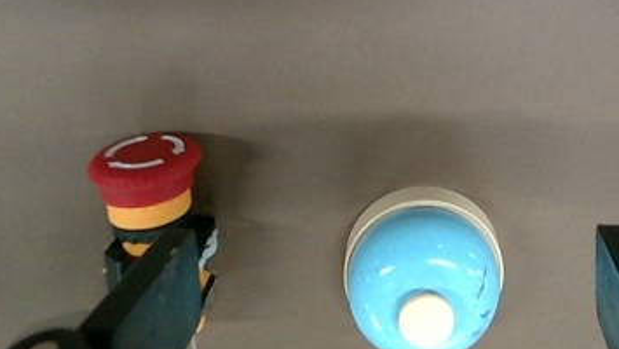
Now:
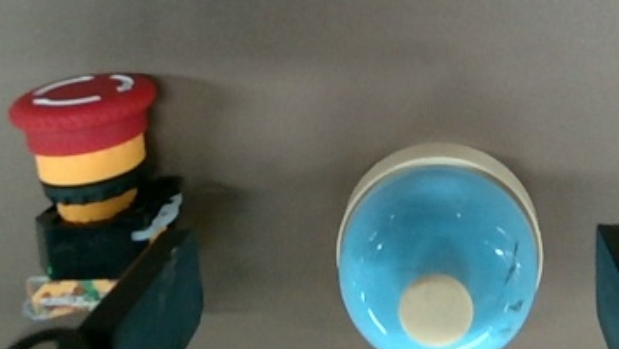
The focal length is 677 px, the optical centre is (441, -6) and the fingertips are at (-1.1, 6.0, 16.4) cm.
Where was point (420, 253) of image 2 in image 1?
[411, 274]
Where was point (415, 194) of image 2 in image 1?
[407, 229]
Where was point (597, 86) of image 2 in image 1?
[546, 142]
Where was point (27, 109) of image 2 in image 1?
[102, 169]
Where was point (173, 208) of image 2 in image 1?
[213, 241]
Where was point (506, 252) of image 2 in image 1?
[477, 272]
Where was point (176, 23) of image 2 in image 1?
[215, 93]
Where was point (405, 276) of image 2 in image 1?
[400, 292]
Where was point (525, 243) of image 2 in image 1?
[491, 265]
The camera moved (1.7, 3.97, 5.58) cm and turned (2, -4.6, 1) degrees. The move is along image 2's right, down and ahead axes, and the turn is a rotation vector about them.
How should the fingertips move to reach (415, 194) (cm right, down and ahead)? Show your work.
In image 1: (407, 229)
Lens distortion: small
Without the rotation = (407, 229) rotated by (-2, 4.6, -1) degrees = (466, 256)
Parallax in y = 256 − 194 = 62 px
Pixels from centre = 256 − (-6) = 262 px
Depth = (focal length × move down − pixels from centre × move ahead) / parallax = (677 × 3.97 − 262 × 5.58) / 62 = (2687.69 − 1461.96) / 62 = 1225.73 / 62 = 19.8 cm
Right of the camera = (x − centre x) × depth / focal length = (415 − 441) × 19.8 / 677 = -0.8 cm
Down from the camera = (y − centre y) × depth / focal length = (194 − (-6)) × 19.8 / 677 = 5.8 cm
Offset = (right, down, depth) − fingertips = (-0.8, 5.8, 19.8) − (-1.1, 6.0, 16.4) = (0.3, -0.2, 3.4) cm
If I closed now, would that point be between the fingertips? no
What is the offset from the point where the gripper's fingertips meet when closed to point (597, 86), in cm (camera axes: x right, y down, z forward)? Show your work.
In image 1: (546, 142)
Lens distortion: small
Without the rotation = (546, 142) rotated by (-2, 4.6, -1) degrees = (606, 167)
Parallax in y = 167 − 86 = 81 px
Pixels from centre = 167 − (-6) = 173 px
Depth = (focal length × move down − pixels from centre × move ahead) / parallax = (677 × 3.97 − 173 × 5.58) / 81 = (2687.69 − 965.34) / 81 = 1722.35 / 81 = 21.3 cm
Right of the camera = (x − centre x) × depth / focal length = (597 − 441) × 21.3 / 677 = 4.9 cm
Down from the camera = (y − centre y) × depth / focal length = (86 − (-6)) × 21.3 / 677 = 2.9 cm
Offset = (right, down, depth) − fingertips = (4.9, 2.9, 21.3) − (-1.1, 6.0, 16.4) = (6.0, -3.1, 4.9) cm
If I closed now, would that point be between the fingertips? no
